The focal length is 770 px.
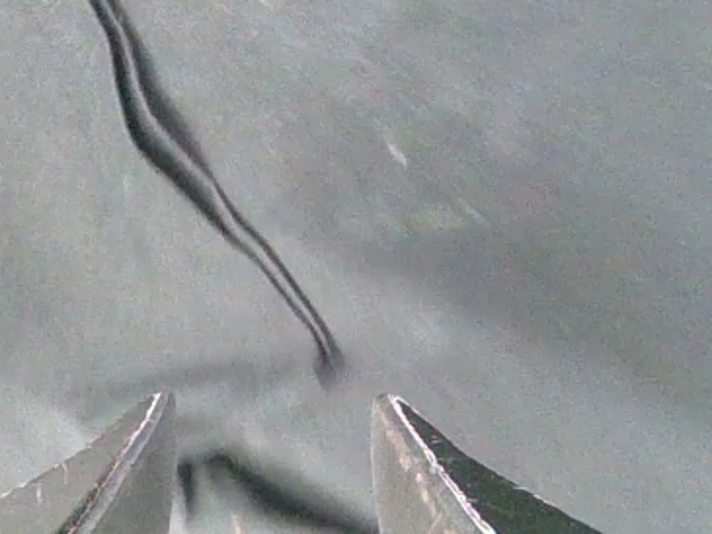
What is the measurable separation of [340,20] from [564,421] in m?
0.106

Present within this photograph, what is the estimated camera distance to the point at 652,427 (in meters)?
0.177

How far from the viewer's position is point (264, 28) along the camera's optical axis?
0.587 ft

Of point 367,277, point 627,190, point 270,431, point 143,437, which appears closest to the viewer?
point 143,437

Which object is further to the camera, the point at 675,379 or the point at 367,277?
the point at 367,277

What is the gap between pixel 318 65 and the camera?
177mm

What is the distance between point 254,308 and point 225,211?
2.8 cm

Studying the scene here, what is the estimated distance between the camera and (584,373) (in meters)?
0.178

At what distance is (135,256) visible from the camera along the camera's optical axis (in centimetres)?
22.0

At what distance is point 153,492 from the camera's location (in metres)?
0.119

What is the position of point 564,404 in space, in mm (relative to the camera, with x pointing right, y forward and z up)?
(48, 183, -32)

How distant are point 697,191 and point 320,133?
8.1 centimetres

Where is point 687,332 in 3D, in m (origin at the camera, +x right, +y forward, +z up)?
(0.069, 0.167, -0.014)

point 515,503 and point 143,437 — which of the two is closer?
point 515,503

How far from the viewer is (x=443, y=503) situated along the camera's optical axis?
9.2 cm

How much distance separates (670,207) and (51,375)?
0.199 m

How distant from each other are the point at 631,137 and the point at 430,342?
6.6 cm

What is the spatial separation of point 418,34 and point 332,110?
2.6 centimetres

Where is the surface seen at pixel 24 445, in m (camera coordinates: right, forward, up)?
(-0.127, 0.279, -0.068)

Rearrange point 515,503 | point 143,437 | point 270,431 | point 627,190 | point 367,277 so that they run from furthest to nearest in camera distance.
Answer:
point 270,431 > point 367,277 > point 627,190 > point 143,437 > point 515,503

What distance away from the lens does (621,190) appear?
0.162 m

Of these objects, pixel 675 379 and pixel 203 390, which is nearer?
pixel 675 379

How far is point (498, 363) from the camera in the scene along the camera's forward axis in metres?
0.186
